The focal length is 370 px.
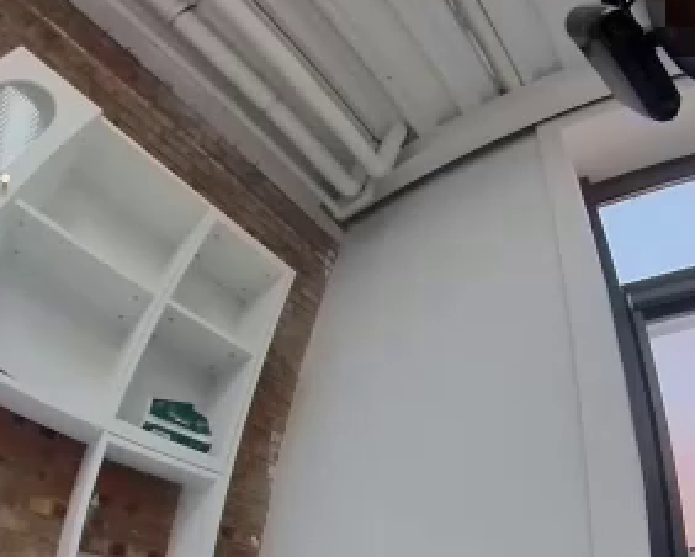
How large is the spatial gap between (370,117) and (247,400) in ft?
5.173

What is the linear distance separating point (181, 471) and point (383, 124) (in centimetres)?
181.8

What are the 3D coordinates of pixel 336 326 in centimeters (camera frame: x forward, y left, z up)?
(158.0, 4.9, -19.5)

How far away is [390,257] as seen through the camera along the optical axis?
1647 mm

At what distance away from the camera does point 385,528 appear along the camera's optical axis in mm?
795

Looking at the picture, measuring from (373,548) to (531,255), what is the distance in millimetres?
967

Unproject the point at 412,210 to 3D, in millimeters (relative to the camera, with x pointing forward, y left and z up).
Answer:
(1805, -295, 325)

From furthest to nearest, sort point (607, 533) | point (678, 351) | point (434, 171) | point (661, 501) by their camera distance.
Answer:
point (434, 171) → point (678, 351) → point (661, 501) → point (607, 533)

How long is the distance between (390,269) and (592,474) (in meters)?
1.153

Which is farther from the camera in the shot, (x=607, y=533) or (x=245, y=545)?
(x=245, y=545)

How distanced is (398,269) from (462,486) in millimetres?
954

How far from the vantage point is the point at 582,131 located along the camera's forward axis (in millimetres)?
1401

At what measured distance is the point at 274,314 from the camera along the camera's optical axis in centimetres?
118.8

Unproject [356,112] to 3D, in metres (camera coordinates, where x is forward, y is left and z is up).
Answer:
(2.001, -0.016, 0.857)

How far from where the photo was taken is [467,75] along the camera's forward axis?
174.1 centimetres

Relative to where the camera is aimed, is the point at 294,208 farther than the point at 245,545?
Yes

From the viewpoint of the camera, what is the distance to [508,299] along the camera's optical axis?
3.329 feet

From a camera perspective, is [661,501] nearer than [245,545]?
Yes

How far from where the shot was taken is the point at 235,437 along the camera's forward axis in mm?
913

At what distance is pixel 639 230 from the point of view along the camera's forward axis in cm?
121.1

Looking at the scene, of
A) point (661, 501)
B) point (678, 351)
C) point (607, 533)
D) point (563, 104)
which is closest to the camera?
point (607, 533)

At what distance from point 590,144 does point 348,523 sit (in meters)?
1.735

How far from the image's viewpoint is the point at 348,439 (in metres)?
1.100
